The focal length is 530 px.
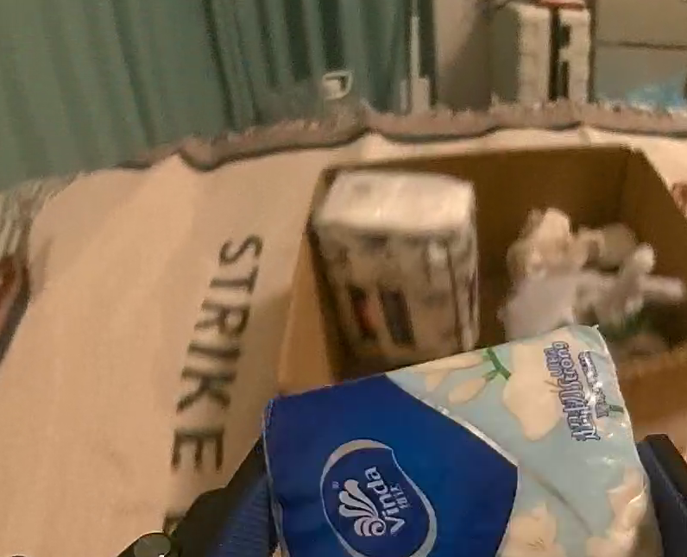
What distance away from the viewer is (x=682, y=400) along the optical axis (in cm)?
20.5

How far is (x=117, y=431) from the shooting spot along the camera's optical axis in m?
0.331

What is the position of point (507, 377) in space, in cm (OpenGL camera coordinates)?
(3.1, -1.9, -9.8)

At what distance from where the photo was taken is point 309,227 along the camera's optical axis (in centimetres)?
29.8

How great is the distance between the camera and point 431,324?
0.979 ft

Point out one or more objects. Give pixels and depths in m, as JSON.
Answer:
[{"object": "blanket-covered bed", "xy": [104, 327], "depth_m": 0.384}, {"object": "multi-roll toilet paper pack", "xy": [400, 257], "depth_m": 0.273}, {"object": "blue Vinda tissue pack", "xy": [458, 482], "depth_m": 0.090}, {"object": "white plush toy", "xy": [580, 275], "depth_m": 0.305}]

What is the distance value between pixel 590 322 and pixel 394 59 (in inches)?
79.47

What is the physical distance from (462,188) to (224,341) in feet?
0.704

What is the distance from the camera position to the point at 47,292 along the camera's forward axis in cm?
38.1

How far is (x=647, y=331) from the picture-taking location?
25.2 centimetres

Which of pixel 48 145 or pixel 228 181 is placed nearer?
pixel 228 181

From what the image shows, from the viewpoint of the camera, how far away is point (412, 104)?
2.026m

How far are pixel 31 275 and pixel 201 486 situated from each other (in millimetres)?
347

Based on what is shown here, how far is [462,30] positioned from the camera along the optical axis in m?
1.925

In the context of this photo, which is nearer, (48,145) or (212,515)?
(212,515)

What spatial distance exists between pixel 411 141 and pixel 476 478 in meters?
0.510

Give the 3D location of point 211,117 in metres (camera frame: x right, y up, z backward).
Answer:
(-0.542, 0.627, -2.003)

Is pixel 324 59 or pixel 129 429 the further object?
pixel 324 59
